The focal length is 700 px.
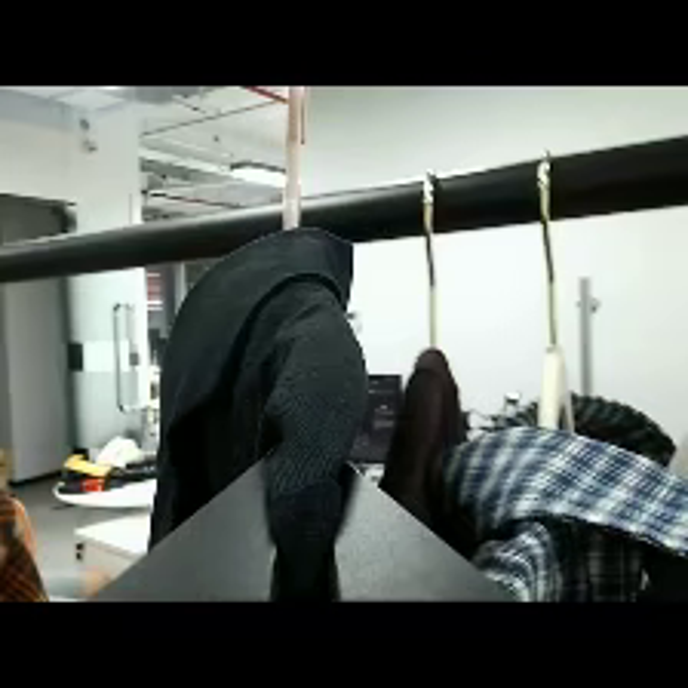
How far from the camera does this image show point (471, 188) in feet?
1.705

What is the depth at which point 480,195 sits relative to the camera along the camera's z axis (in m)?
0.516
